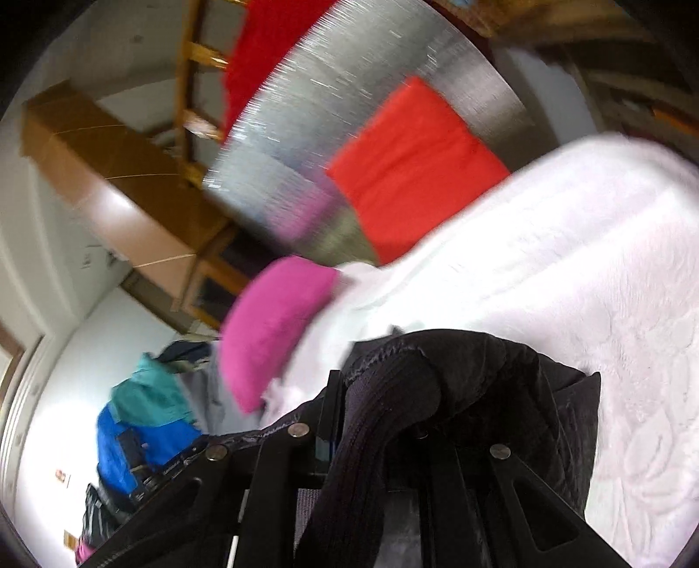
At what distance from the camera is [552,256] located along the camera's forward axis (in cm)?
26.3

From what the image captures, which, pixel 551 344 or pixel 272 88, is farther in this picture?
pixel 272 88

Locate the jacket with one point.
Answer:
[524,393]

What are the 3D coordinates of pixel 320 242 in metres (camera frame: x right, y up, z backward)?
(-0.123, 0.232, -1.002)

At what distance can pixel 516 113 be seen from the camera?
48.7 centimetres

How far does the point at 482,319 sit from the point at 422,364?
0.855 feet

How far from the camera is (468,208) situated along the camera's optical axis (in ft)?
1.593

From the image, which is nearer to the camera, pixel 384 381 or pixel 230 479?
pixel 230 479

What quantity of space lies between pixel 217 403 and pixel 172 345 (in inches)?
15.90

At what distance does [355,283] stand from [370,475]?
539 mm

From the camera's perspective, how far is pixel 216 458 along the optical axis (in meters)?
0.062

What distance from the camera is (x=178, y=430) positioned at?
26.55 inches

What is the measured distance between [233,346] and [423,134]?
27.01 inches

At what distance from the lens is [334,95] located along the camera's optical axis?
0.584m

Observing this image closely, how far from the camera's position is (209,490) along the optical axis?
49mm

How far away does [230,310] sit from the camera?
106.9cm

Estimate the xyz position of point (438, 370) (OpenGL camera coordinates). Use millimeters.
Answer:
(30, -23, -88)

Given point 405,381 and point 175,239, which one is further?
point 175,239
